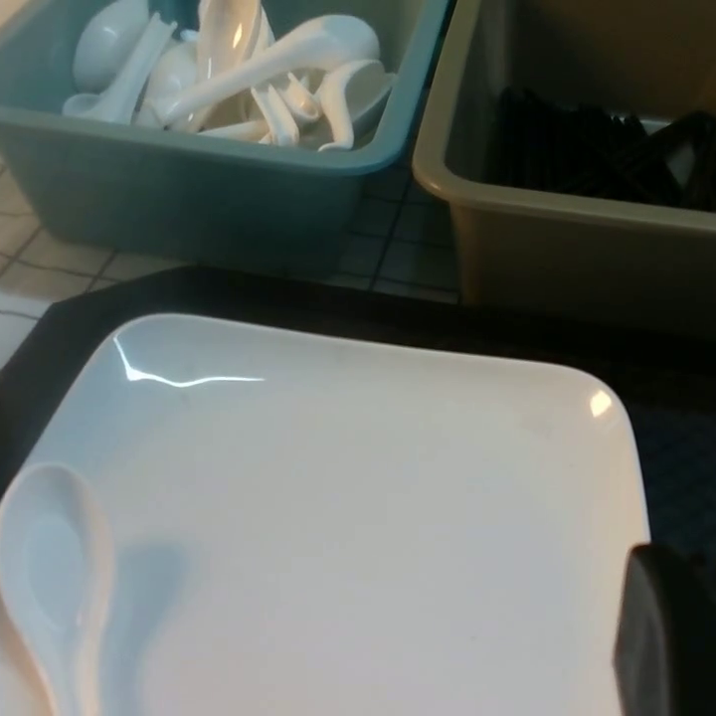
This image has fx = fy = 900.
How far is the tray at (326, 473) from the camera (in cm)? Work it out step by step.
Actual size ≈ 21.4 cm
Edges: (106, 513), (646, 518)
Size in the image = √((646 - 106)² + (518 - 513)²) = 540 px
Distance from the camera = focal length × actual size / size in the image = 900 × 21.4 / 540 = 35.7 cm
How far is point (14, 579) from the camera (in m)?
0.33
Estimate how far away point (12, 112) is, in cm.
42.3
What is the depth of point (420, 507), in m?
0.37
